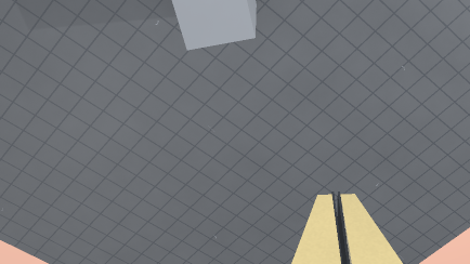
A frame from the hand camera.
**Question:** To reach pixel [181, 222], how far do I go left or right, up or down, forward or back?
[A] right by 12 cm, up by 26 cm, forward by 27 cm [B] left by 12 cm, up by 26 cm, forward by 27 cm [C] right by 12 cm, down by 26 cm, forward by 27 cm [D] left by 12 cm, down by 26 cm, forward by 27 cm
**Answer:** D

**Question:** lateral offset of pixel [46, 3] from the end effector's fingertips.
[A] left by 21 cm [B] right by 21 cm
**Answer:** A

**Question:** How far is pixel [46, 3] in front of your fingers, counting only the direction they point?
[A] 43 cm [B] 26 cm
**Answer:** B

